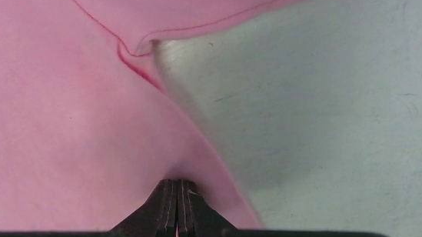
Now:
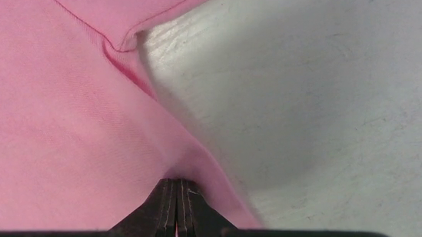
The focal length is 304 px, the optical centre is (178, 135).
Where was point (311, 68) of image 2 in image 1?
[384, 116]
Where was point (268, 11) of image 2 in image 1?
[360, 63]
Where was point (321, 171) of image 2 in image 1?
[371, 208]
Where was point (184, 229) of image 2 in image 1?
on the gripper
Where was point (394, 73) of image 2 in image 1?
out of view
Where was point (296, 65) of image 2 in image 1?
[371, 113]
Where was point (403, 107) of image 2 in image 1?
out of view
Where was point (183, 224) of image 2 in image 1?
on the gripper
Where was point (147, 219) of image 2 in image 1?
on the gripper
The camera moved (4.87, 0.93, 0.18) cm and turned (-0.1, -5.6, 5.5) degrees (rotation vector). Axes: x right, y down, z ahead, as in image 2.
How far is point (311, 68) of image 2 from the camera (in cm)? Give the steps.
Match in image 1: (384, 116)
Lens distortion: small
Corrected for the turn = (384, 116) rotated by (0.1, 5.6, -5.5) degrees = (427, 91)
Parallax in x = 427 - 311 = 116 px
Pixels from centre = 427 - 178 = 249 px
Depth = (focal length * move right - pixels from centre * move ahead) / parallax = (304 * 4.87 - 249 * 0.18) / 116 = (1480.48 - 44.82) / 116 = 1435.66 / 116 = 12.4 cm
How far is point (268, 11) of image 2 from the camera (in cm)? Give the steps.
Match in image 1: (360, 63)
Lens distortion: small
Corrected for the turn = (360, 63) rotated by (0.1, 5.6, -5.5) degrees = (395, 38)
Parallax in x = 395 - 268 = 127 px
Pixels from centre = 395 - 178 = 217 px
Depth = (focal length * move right - pixels from centre * move ahead) / parallax = (304 * 4.87 - 217 * 0.18) / 127 = (1480.48 - 39.06) / 127 = 1441.42 / 127 = 11.3 cm
